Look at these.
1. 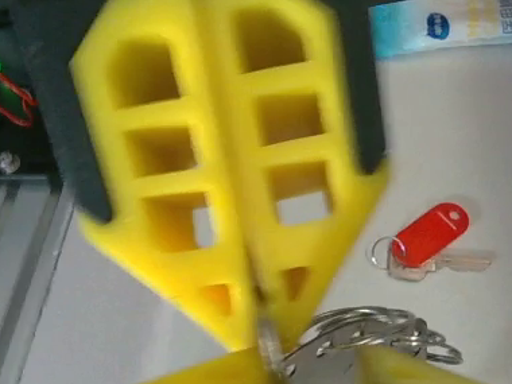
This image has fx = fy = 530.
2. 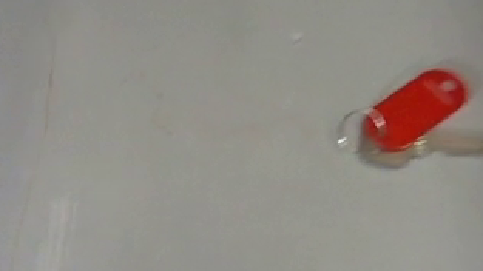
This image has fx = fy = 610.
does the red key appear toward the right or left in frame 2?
Right
